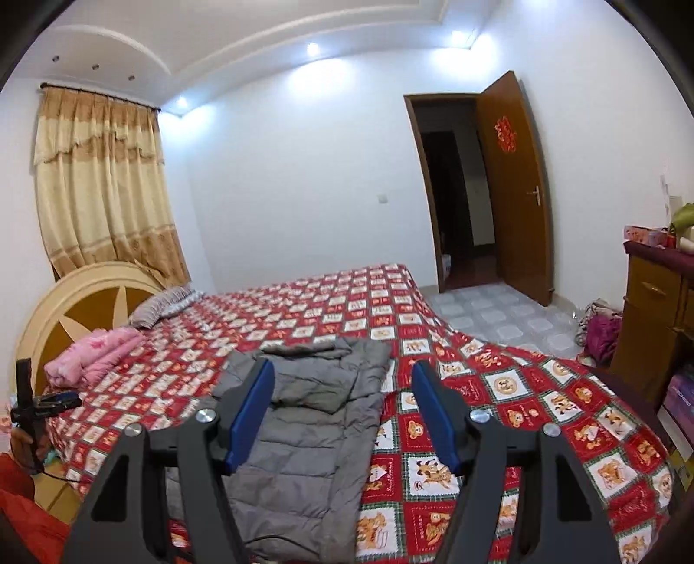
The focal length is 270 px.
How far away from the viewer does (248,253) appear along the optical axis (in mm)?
2568

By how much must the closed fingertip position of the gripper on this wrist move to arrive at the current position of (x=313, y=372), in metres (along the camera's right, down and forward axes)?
(-0.062, 0.141, 0.478)

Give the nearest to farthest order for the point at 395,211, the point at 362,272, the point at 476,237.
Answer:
the point at 362,272, the point at 395,211, the point at 476,237

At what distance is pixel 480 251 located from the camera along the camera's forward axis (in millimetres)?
3579

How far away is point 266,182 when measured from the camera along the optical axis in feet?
7.62

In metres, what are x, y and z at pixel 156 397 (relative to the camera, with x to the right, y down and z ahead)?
(-0.554, 0.305, 0.628)

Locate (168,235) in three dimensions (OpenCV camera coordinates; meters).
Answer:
(-1.504, -0.535, 1.949)

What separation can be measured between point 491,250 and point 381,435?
3956mm

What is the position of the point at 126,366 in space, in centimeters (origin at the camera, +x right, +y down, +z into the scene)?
(-92.4, 30.4, 85.3)

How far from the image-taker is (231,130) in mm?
2164

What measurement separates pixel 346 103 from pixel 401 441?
2600 mm

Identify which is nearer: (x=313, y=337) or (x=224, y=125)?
(x=313, y=337)

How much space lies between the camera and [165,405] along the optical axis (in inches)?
22.96

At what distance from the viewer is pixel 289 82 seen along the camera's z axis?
195.7 cm

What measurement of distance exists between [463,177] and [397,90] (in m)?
1.90

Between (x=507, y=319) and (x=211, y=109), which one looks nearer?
(x=507, y=319)

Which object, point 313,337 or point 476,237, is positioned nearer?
point 313,337

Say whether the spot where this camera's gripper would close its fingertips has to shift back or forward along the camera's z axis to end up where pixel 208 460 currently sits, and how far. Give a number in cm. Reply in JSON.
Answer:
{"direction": "back", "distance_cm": 7.0}

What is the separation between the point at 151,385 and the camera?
2.296ft

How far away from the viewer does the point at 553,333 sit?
136.7 centimetres

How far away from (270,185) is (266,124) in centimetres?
64.6

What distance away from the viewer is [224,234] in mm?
2529

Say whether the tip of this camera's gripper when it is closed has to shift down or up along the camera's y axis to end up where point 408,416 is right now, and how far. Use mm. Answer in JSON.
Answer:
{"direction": "down", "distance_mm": 174}

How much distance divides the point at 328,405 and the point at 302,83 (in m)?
2.73

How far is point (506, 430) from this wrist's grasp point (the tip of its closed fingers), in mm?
83

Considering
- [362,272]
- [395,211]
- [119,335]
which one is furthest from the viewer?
[395,211]

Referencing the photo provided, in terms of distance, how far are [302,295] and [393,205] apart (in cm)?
142.6
